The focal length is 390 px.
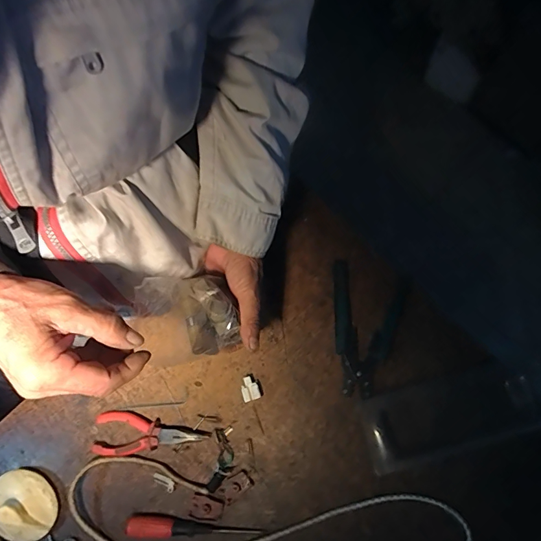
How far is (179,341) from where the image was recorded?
0.543 metres

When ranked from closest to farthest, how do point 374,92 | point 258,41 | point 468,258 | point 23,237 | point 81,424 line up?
point 23,237 → point 258,41 → point 81,424 → point 468,258 → point 374,92

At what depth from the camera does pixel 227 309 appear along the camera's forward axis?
1.317 feet

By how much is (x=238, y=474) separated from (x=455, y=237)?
121.2 cm

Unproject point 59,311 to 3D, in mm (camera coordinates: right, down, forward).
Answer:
(-151, 31, 298)

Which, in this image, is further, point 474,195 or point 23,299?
point 474,195

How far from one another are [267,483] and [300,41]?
488 mm

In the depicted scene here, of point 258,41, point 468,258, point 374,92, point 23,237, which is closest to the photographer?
point 23,237

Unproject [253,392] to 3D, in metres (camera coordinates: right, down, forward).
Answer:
(-0.021, 0.157, 0.492)

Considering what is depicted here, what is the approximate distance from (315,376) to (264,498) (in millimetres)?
160

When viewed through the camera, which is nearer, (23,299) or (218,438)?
(23,299)

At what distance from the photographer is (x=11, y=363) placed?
0.949 feet

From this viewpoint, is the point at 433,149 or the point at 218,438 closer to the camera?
the point at 218,438

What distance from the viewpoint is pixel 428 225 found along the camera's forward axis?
145.1 centimetres

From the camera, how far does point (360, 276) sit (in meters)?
0.521

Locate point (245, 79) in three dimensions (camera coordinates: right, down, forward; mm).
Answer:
(-21, -172, 367)

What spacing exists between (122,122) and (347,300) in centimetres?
35.0

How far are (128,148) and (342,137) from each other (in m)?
1.501

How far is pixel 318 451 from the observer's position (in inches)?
18.65

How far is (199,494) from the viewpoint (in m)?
0.474

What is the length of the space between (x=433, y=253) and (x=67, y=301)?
1.390m

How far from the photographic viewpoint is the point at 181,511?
0.473 metres

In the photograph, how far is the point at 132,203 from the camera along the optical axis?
36.1cm
